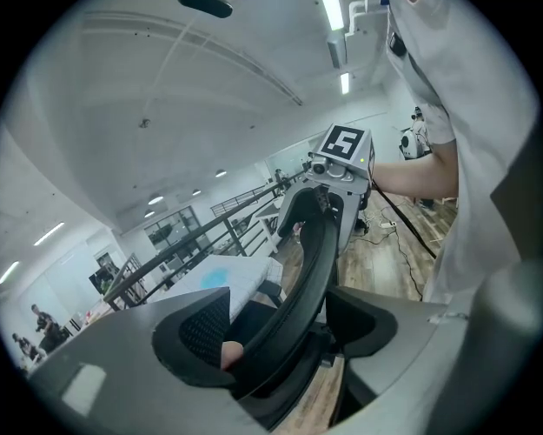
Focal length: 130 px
Question: Quick one: the spot at pixel (283, 282) nearer the lens than the spot at pixel (187, 117)? Write 1 for yes and 0 for no.
Answer: 1

Question: What margin of depth does the spot at pixel (290, 244) have over the spot at pixel (354, 190), in metres?
Answer: About 2.17 m.

Question: Looking at this photo, what's the depth of the spot at pixel (307, 113), in metres?
Answer: It's roughly 3.97 m from the lens.

Question: What's the range from the camera to the spot at pixel (297, 123), in metres?
Answer: Somewhere near 4.36 m.

Question: So how far away from us is the spot at pixel (272, 213) in this picture, in metres?
Answer: That's 1.90 m.

Question: Now find how far the spot at pixel (283, 282) is from the spot at pixel (187, 117). Report lengths in metres.
Answer: Roughly 3.82 m in a straight line.

